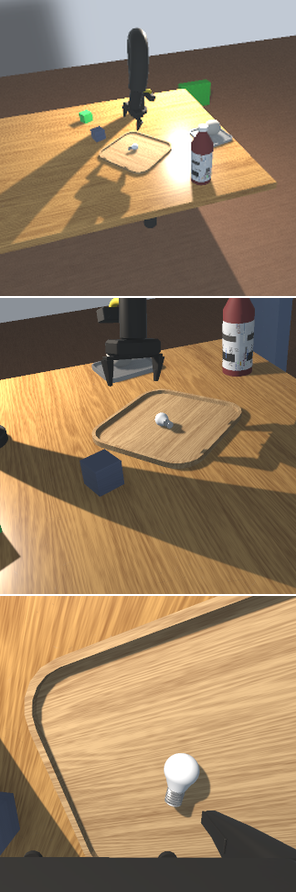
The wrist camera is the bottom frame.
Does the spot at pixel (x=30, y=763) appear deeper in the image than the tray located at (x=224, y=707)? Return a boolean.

true

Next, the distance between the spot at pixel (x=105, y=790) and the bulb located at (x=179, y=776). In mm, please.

75 mm

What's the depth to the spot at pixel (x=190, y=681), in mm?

183 mm

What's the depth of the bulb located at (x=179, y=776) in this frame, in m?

0.184 m

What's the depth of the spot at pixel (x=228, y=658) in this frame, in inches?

6.9 in

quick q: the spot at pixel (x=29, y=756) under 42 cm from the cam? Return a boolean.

true

